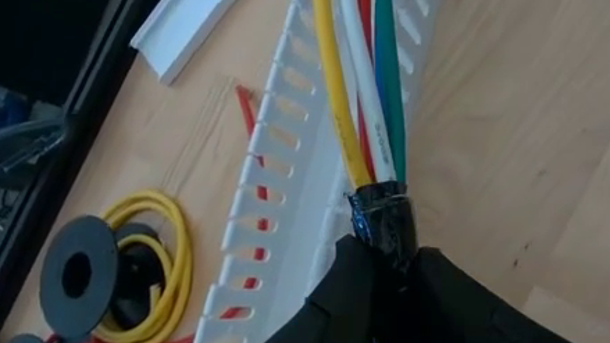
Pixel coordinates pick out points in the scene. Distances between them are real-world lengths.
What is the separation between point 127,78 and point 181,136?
0.08m

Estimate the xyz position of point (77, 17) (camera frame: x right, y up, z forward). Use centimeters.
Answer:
(-83.0, 56.5, 177.0)

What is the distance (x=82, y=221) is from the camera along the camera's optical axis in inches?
10.89

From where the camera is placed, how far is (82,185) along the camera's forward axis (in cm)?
34.3

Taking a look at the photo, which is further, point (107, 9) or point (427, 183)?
point (107, 9)

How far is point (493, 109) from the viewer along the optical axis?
19.2 centimetres

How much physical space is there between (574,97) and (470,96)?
0.04 meters

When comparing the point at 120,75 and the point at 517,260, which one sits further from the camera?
the point at 120,75

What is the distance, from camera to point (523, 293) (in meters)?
0.17

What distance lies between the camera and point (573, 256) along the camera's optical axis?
0.530ft

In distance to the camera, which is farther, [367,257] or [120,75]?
[120,75]

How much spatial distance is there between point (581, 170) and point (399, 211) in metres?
0.12

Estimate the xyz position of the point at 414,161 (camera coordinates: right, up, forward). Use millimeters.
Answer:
(52, 5, 207)

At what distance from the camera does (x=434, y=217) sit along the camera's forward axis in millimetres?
196

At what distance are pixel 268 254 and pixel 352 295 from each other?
154mm

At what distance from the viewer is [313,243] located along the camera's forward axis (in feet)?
0.73

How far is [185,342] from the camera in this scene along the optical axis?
256mm

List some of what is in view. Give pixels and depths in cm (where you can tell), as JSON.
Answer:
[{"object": "white slotted duct", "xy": [278, 200], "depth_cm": 23.2}, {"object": "cables", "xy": [360, 61]}]
